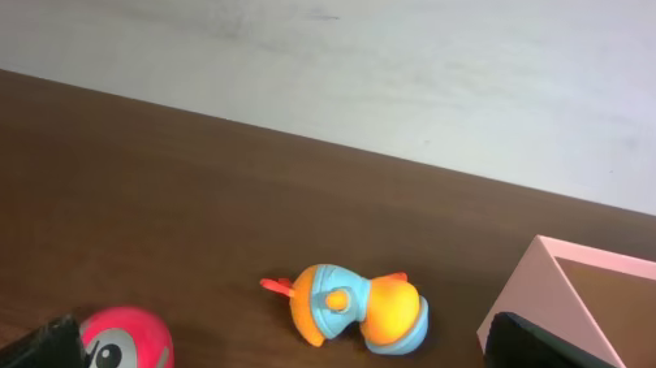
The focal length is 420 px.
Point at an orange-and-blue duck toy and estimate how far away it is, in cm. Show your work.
Position in the image: (336, 298)
Edges: (291, 302), (427, 317)
Apparent size = √((427 - 291)² + (317 - 302)²) = 137 px
True size ≈ 9.6 cm
Distance from the camera = focal length × true size / apparent size = 420 × 9.6 / 137 = 29.4 cm
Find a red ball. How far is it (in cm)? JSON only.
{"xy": [125, 336], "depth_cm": 21.7}
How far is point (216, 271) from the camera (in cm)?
35.3
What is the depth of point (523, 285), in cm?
30.3
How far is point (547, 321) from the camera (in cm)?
26.7
